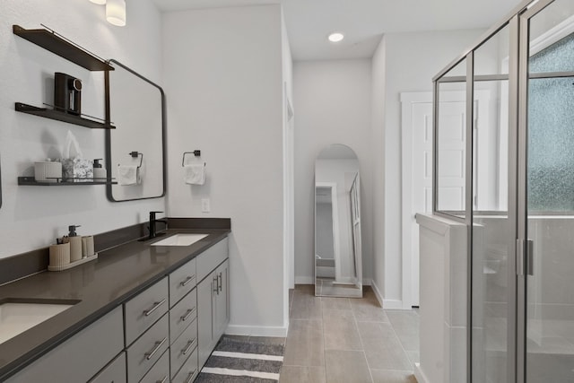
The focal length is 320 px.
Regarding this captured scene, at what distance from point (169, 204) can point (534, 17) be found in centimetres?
266

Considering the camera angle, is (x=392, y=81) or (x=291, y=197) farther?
(x=291, y=197)

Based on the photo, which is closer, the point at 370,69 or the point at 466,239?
the point at 466,239

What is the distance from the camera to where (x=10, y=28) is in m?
1.42

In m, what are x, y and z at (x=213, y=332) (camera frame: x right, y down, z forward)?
(-0.53, 1.02, 2.28)

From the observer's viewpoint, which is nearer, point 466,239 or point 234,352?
point 466,239

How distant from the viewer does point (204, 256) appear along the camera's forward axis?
84.0 inches

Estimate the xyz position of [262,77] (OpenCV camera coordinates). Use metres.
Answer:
(-0.21, -0.96, 2.67)

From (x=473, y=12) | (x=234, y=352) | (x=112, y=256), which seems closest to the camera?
(x=112, y=256)

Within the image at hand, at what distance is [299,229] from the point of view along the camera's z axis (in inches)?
162

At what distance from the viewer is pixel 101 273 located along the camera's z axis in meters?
1.49

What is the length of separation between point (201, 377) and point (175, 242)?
3.28 feet

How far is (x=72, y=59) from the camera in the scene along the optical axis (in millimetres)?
1730

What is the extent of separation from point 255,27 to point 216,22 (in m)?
0.34

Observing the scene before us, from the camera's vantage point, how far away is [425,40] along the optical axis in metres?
3.27

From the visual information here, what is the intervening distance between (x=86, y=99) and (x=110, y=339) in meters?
1.44

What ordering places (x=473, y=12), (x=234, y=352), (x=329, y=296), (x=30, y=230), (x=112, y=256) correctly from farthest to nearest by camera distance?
(x=329, y=296)
(x=473, y=12)
(x=234, y=352)
(x=112, y=256)
(x=30, y=230)

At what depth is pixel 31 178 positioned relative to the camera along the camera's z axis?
4.90ft

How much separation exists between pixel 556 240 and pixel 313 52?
329 cm

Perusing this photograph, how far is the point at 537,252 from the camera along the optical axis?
1.20 m

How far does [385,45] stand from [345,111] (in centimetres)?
92

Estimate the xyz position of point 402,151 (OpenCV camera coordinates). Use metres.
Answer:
(1.20, -0.42, 3.29)

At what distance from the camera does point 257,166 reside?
8.84 feet
